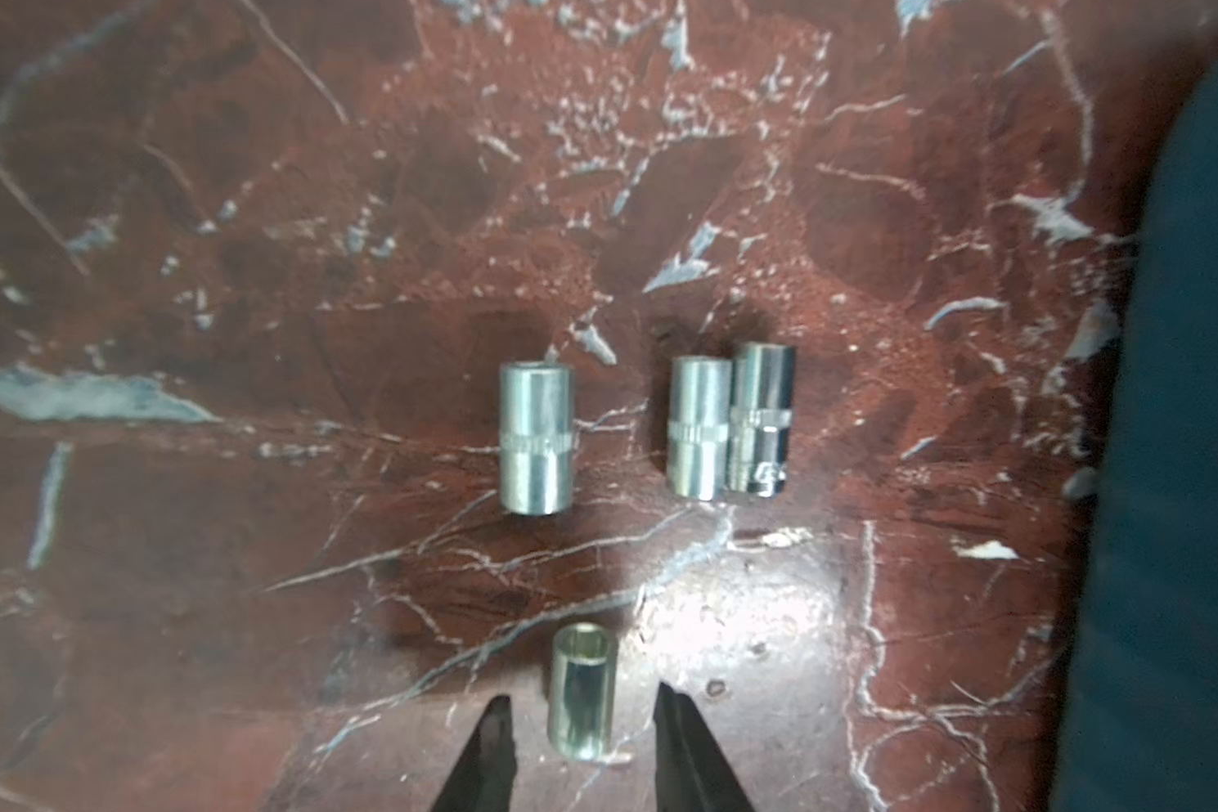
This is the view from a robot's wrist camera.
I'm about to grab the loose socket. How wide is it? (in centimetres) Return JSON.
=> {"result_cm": 1.2}
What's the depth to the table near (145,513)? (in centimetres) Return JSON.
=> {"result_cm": 9.5}
